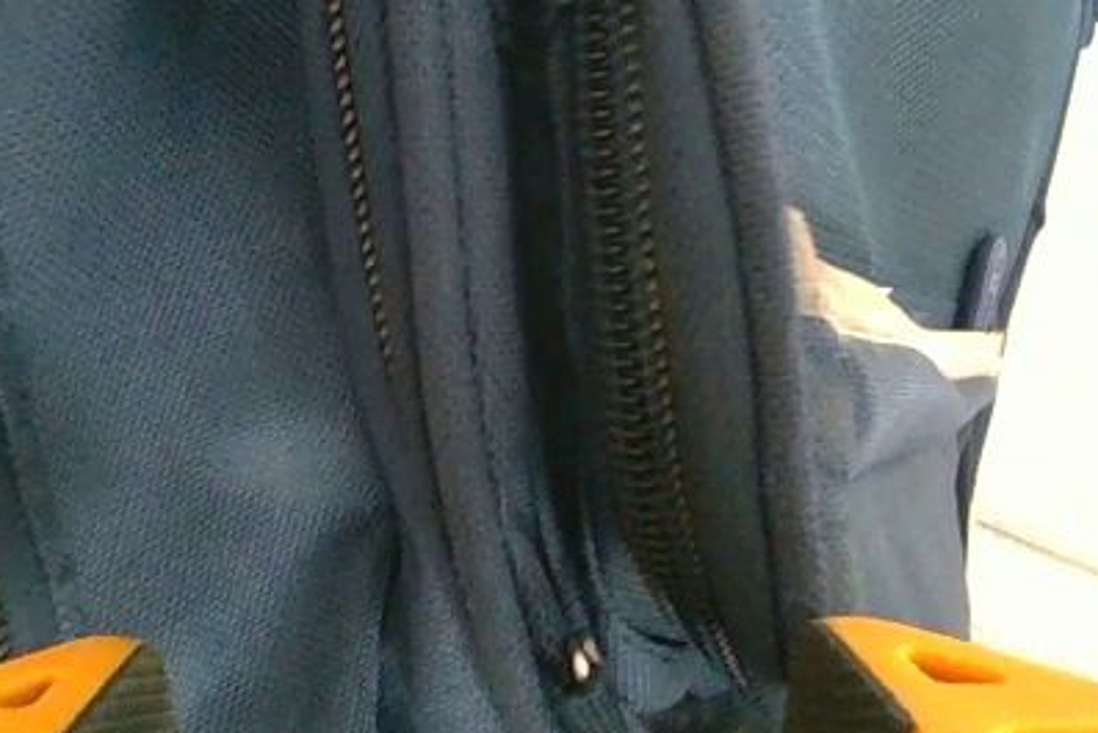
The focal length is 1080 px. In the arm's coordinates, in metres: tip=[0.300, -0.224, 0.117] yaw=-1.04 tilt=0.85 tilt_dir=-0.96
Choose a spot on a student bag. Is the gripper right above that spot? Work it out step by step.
Student bag: pixel (142, 316)
Spot straight below the gripper: (173, 481)
Offset right in the picture ~ 0.001 m
Offset up in the picture ~ 0.018 m
Picture right, in the arm's axes = (cos(yaw), sin(yaw)) = (cos(-1.04), sin(-1.04)) = (0.506, -0.862)
Picture up, in the arm's axes = (-sin(yaw), cos(yaw)) = (0.862, 0.506)
Move = offset right * picture right + offset up * picture up = 0.001 * (0.506, -0.862) + 0.018 * (0.862, 0.506) = (0.016, 0.008) m
Target = tip + move = (0.300, -0.224) + (0.016, 0.008) = (0.316, -0.216) m
Distance to move = sqrt(0.016**2 + 0.008**2) = 0.018 m
Lined up (within 0.02 m)? 0.018 < 0.02, so yes
